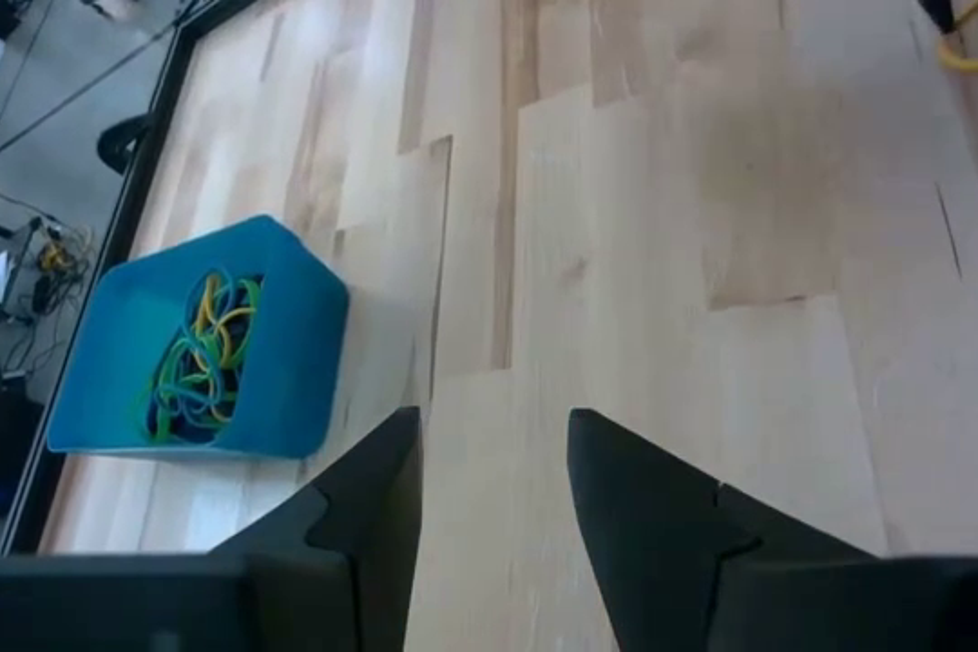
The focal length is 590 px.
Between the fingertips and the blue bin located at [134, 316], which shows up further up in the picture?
the blue bin located at [134, 316]
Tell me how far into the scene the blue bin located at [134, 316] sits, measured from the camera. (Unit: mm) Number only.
413
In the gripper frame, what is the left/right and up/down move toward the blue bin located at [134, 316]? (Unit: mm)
230 left, then 76 down
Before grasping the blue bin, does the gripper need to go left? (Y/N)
Y
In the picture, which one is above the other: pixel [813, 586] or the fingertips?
the fingertips
